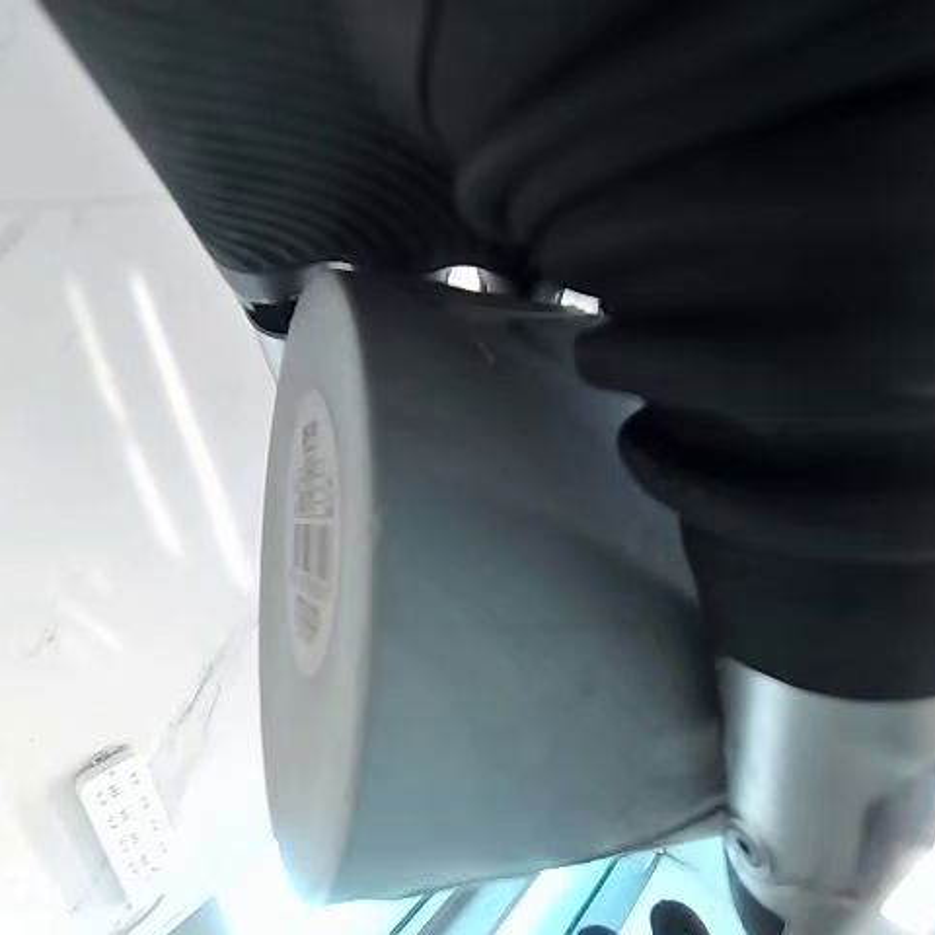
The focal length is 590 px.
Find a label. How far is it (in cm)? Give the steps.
Position in the image: (312, 462)
Opposite edges: (312, 675), (317, 392)
Size in pixels = √((317 - 312)² + (675 - 392)²) = 283 px
True size ≈ 3.9 cm
Depth = focal length · true size / size in pixels = 590 · 3.9 / 283 = 8.1 cm
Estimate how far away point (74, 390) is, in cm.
56.1
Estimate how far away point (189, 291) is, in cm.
60.7
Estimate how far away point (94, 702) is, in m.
0.645
